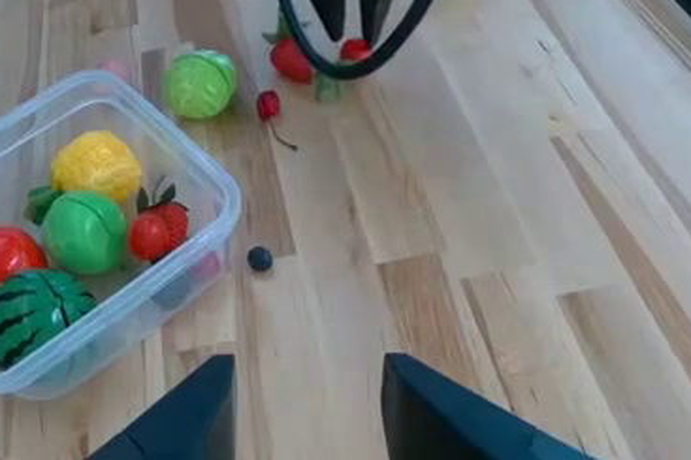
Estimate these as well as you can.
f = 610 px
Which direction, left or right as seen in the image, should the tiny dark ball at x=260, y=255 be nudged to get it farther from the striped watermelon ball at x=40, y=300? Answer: right
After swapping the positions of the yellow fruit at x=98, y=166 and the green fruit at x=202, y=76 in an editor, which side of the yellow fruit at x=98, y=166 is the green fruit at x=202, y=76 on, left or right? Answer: left
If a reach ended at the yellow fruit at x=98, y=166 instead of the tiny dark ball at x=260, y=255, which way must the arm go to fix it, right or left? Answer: right
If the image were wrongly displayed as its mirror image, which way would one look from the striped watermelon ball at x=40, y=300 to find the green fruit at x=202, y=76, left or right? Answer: left
